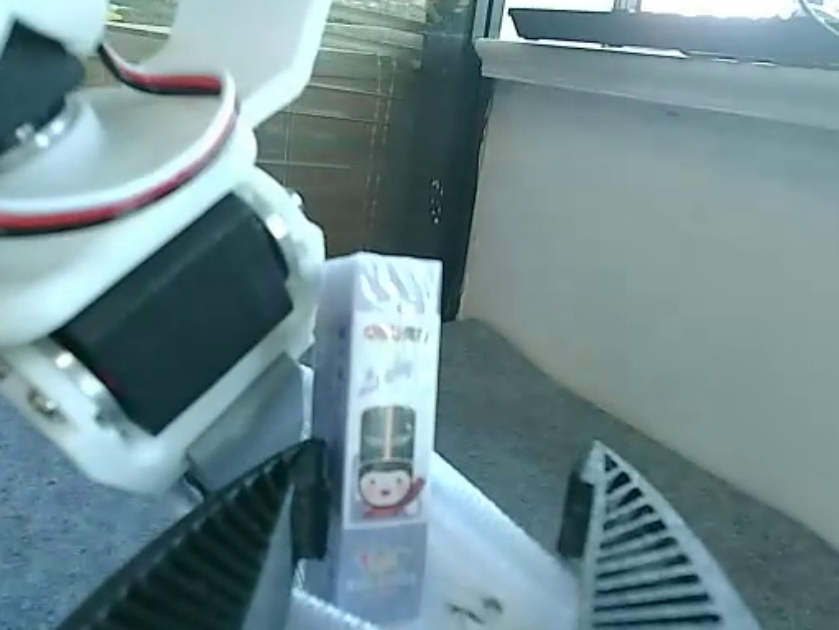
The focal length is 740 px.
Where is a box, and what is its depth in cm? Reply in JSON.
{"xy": [375, 356], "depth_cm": 12.9}
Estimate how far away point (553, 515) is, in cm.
44.5
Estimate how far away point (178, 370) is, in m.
0.12
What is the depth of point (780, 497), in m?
0.47
